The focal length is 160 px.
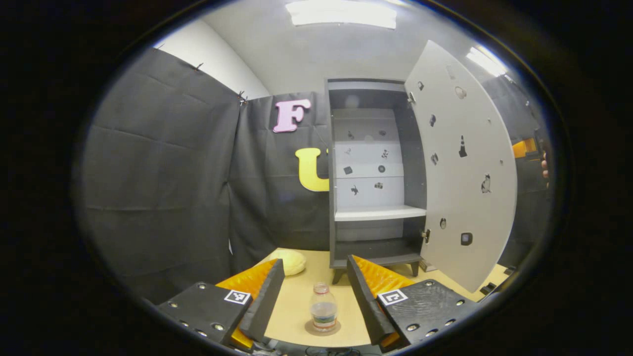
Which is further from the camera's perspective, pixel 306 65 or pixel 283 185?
pixel 306 65

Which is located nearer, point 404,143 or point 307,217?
point 404,143

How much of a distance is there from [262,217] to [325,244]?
0.505m

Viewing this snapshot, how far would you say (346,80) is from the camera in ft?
2.104

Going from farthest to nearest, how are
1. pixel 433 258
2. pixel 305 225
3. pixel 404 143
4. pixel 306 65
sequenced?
pixel 306 65 → pixel 305 225 → pixel 404 143 → pixel 433 258

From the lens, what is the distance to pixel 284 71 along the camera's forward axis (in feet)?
7.015

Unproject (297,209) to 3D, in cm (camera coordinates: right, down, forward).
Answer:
(-11.9, 23.1, 103.0)

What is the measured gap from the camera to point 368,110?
2.940 feet

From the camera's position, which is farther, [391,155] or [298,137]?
[298,137]

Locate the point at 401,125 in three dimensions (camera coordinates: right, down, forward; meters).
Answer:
(0.499, -0.355, 0.754)

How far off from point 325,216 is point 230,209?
74.9 centimetres

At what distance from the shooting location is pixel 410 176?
0.696m

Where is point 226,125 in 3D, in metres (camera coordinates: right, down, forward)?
(-0.778, -0.534, 1.124)

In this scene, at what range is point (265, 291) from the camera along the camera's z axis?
0.082 meters

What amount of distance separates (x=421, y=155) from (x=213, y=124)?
140.0 centimetres

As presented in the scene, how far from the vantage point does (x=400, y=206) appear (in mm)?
713

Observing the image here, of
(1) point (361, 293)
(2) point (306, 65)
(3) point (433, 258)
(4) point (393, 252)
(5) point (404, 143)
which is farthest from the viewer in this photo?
(2) point (306, 65)

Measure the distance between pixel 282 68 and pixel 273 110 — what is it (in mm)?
1719

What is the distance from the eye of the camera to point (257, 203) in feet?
3.523

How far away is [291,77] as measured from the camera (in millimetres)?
2332

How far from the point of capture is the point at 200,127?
0.849 meters

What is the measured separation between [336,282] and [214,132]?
1374 mm

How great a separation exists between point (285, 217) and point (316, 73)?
2.727 metres
